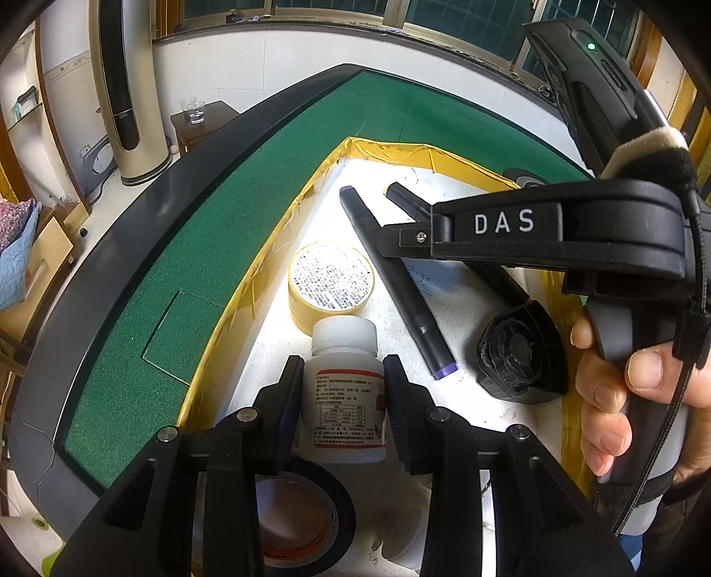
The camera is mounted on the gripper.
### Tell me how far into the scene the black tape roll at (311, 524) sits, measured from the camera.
8.3 cm

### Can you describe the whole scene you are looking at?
I'm looking down at a white box with yellow edging on a black-bordered table, holding a small bottle, black pen-like objects and other small items. My gripper's two black jaws are on either side of the bottle, and a hand is holding a grip at the right. Behind the table are a tiled wall, windows and a tall floor-standing appliance.

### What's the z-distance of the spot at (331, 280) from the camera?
12.2 cm

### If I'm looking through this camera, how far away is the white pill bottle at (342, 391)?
9.5 cm

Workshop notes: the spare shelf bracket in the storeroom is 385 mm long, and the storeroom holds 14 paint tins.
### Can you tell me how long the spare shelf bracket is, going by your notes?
385 mm

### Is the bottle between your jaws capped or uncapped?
The bottle is capped.

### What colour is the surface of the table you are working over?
The table surface is green.

